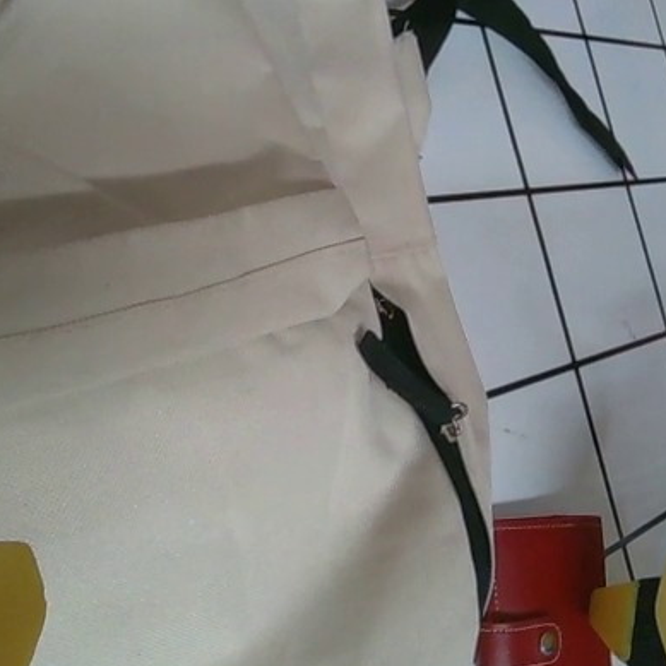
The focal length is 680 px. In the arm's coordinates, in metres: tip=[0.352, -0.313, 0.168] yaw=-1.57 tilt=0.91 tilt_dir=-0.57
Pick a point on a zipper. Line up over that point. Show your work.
Zipper: at (423, 396)
Going straight down, the gripper lands at: (119, 545)
Error right in the image ~ 0.108 m
Error up in the image ~ 0.051 m
Image right, in the arm's axes = (cos(yaw), sin(yaw)) = (cos(-1.57), sin(-1.57)) = (0.001, -1.000)
Image up, in the arm's axes = (-sin(yaw), cos(yaw)) = (1.000, 0.001)
Move = error right * image right + error up * image up = 0.108 * (0.001, -1.000) + 0.051 * (1.000, 0.001) = (0.051, -0.108) m
Goal = tip + move = (0.352, -0.313) + (0.051, -0.108) = (0.403, -0.421) m
Distance to move = sqrt(0.051**2 + (-0.108)**2) = 0.119 m
Lined up to begin with (within 0.02 m)? 0.119 >= 0.02, so no
